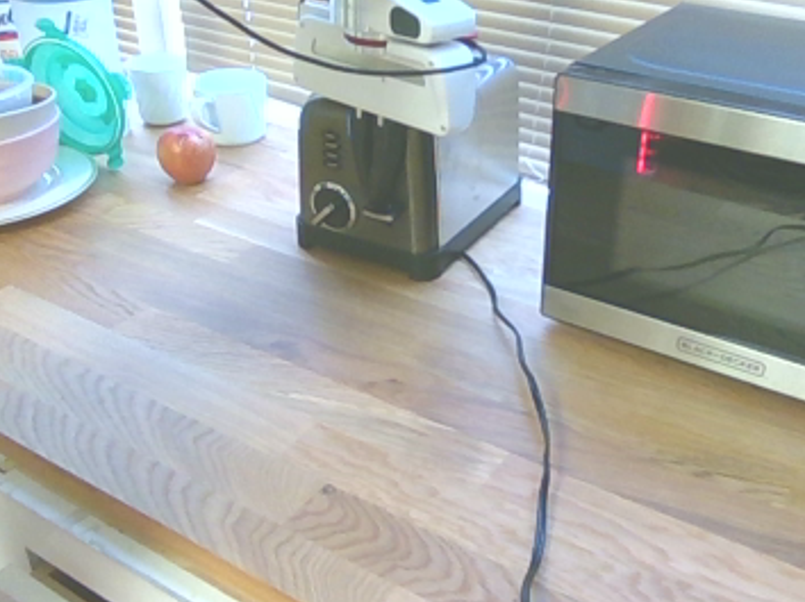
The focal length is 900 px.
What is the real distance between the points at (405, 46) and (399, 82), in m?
0.04
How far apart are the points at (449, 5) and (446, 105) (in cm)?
8.2
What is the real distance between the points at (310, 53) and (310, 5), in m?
0.04
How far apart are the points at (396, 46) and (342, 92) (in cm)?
9.8
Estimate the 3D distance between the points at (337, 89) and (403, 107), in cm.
8.3
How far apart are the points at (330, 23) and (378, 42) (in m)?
0.07
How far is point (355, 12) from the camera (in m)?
0.75
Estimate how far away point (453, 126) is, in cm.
75.6
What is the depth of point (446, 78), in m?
0.73
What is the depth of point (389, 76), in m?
0.78
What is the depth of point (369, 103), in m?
0.81
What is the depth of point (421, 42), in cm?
73.6
